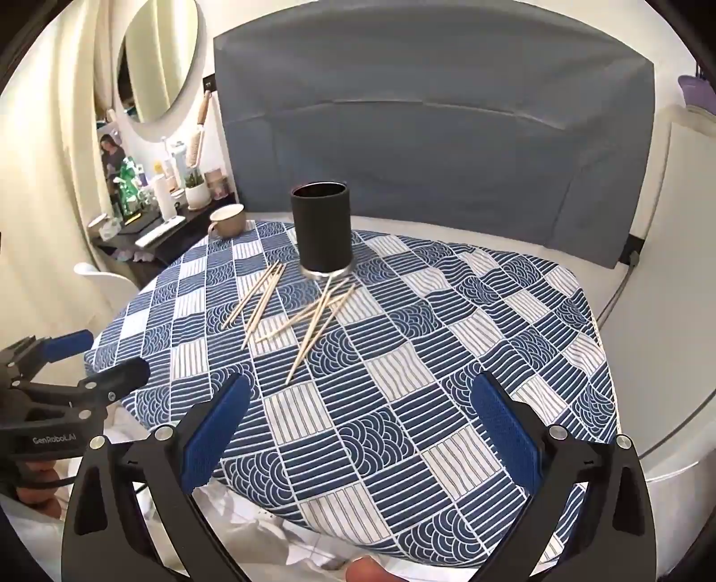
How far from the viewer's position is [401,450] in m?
0.308

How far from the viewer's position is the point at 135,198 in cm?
82.4

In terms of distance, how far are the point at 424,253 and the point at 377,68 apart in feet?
1.509

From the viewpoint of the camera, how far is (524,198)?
56.4 cm

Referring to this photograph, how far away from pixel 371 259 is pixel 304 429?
38.7 cm

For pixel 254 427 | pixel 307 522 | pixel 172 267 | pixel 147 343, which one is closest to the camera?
pixel 307 522

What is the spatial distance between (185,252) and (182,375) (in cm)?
43.7

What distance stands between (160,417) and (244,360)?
7.00 inches

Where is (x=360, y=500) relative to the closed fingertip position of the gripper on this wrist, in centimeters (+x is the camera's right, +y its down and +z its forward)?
(0.3, 20.2, 13.4)

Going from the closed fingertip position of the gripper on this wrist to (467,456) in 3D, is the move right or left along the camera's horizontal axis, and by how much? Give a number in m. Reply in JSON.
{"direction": "right", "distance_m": 0.141}

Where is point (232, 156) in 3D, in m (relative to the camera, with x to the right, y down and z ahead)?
(-0.396, -0.450, 0.728)

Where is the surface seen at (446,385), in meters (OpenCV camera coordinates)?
(0.131, 0.127, 0.375)

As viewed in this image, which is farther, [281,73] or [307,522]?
[281,73]

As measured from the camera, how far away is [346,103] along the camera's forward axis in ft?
1.783

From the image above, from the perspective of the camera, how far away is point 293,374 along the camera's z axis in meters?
0.398

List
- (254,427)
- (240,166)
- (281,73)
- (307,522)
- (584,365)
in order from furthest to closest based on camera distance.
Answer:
(240,166), (281,73), (584,365), (254,427), (307,522)

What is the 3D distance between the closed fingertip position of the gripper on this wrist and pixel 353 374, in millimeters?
278

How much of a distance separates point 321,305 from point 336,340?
83mm

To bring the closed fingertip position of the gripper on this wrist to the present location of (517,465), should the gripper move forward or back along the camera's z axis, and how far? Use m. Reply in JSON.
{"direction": "back", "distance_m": 0.059}

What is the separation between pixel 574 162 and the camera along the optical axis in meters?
0.445

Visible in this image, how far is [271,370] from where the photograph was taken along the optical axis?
402mm

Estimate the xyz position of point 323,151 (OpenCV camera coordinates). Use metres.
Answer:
(-0.088, -0.386, 0.650)

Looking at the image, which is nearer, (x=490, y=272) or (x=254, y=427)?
(x=254, y=427)

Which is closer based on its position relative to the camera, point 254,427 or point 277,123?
point 254,427

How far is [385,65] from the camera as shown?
0.454 m

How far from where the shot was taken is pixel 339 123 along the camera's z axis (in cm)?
58.4

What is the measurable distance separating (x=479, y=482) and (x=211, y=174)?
99.8cm
